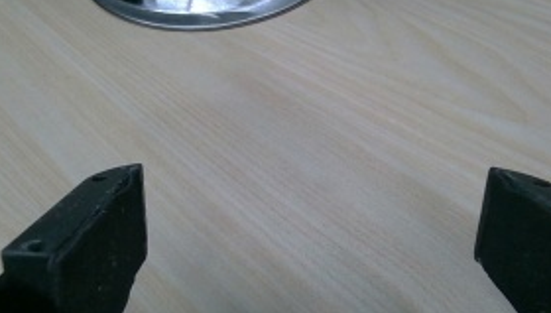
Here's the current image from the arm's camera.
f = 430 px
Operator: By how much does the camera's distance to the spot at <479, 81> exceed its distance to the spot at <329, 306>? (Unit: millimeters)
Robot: 50 millimeters.
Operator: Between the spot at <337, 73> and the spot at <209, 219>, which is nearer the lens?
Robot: The spot at <209, 219>.
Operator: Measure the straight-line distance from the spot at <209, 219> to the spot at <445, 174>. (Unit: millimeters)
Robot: 84 millimeters.
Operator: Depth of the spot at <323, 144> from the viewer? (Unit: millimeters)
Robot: 160 millimeters.
